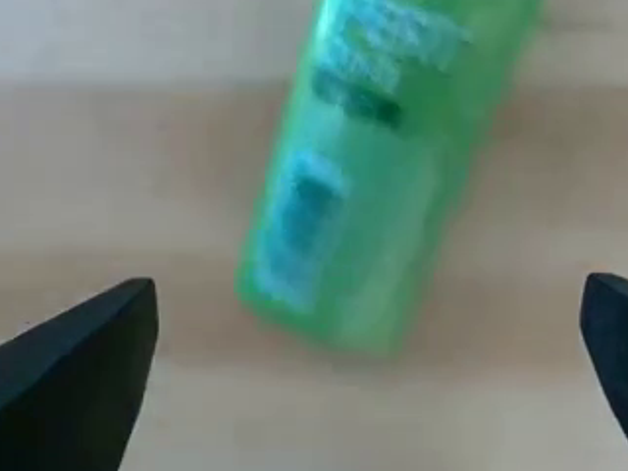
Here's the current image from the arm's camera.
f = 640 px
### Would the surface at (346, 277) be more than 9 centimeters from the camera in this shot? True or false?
true

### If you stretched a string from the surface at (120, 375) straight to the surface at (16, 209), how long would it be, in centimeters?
9.9

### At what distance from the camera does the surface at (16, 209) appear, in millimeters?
171

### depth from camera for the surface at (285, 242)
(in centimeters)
12.8

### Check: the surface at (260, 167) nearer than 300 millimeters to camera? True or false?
true

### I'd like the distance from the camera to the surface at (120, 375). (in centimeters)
9.2

